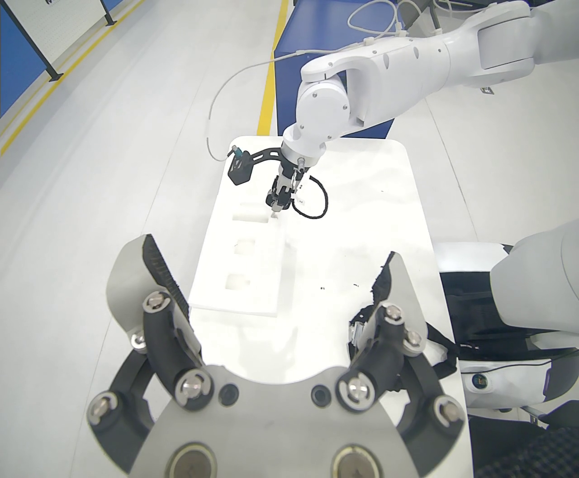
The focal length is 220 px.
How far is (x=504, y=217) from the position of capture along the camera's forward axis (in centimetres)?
127.6

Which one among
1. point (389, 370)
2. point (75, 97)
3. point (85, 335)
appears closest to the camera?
point (389, 370)

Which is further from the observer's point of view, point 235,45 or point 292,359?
point 235,45

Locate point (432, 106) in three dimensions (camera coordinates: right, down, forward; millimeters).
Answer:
(1306, -1154, 1732)

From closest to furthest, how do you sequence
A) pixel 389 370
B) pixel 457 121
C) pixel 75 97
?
pixel 389 370
pixel 457 121
pixel 75 97

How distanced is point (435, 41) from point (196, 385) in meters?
0.420

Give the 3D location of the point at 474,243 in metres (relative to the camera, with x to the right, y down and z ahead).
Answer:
(0.804, 0.000, 0.842)

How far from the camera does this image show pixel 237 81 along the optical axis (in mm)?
1957

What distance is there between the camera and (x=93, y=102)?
1.959 meters

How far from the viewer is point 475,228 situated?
1.250m

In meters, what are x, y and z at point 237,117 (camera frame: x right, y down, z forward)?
(-0.323, -1.024, 1.739)

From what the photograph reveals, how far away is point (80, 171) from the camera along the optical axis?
5.155 ft

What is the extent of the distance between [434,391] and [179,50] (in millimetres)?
3322

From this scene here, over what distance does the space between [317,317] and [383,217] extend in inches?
13.13

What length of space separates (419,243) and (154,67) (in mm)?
2959

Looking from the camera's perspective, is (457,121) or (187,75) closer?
(457,121)

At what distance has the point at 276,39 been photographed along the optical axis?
7.529 ft

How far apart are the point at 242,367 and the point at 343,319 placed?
240 millimetres

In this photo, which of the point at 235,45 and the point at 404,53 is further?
the point at 235,45

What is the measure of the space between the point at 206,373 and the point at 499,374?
3.125 feet

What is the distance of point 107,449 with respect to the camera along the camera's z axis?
5.4cm

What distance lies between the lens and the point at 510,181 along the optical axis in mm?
1389

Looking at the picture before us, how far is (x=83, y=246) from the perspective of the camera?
1.297 meters
